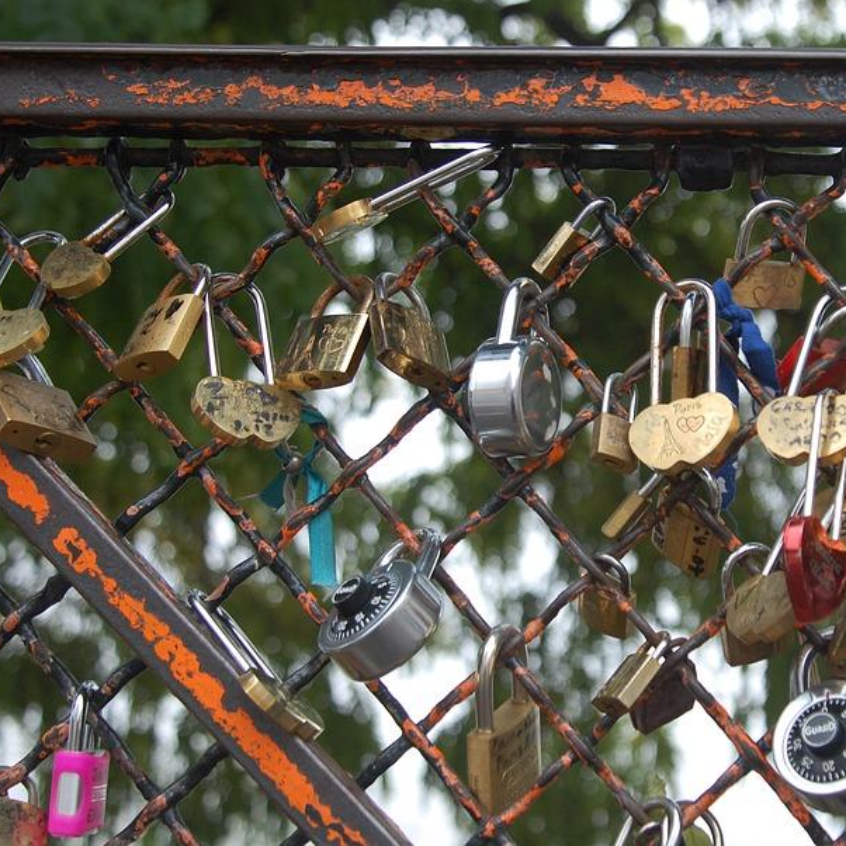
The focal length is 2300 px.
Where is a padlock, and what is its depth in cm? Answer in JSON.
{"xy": [815, 540], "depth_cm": 85.2}
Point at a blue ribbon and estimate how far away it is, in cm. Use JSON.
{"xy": [727, 374], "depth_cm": 94.5}
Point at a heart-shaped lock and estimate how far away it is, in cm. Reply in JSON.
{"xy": [685, 416], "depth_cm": 90.2}
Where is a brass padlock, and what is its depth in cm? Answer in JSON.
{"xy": [502, 730], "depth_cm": 92.2}
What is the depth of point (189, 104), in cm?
88.8
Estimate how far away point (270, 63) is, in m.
0.886
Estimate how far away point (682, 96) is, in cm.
87.4
